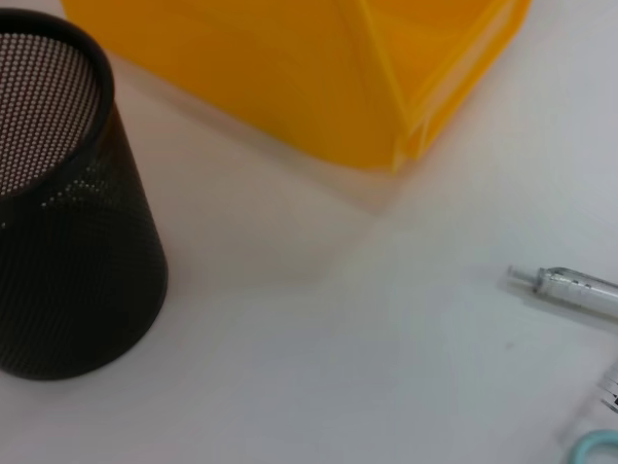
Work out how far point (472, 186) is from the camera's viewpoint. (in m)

I'd estimate 0.298 m.

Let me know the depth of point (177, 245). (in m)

It's 0.275 m away.

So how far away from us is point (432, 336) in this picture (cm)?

It's 25.3 cm away.

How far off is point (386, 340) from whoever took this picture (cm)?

Close to 25.2 cm.

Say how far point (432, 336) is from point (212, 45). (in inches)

My estimate is 6.3 in.

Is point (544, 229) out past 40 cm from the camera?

no

